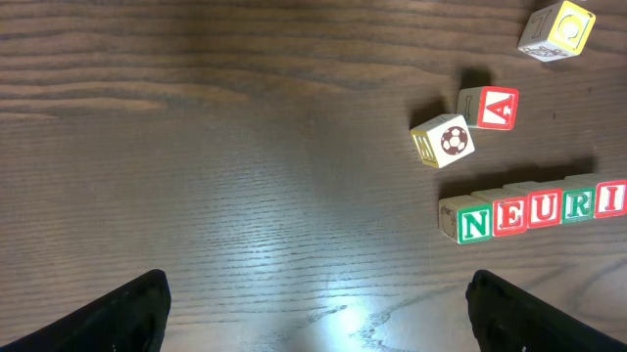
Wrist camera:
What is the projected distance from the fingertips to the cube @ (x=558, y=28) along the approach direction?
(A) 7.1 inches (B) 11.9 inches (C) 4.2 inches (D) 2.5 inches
(A) 7.1 inches
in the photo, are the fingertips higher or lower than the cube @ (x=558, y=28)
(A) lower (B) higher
(A) lower
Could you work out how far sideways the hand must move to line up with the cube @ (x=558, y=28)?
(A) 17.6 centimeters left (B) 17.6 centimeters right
(B) 17.6 centimeters right
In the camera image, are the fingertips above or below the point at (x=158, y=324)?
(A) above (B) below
(A) above
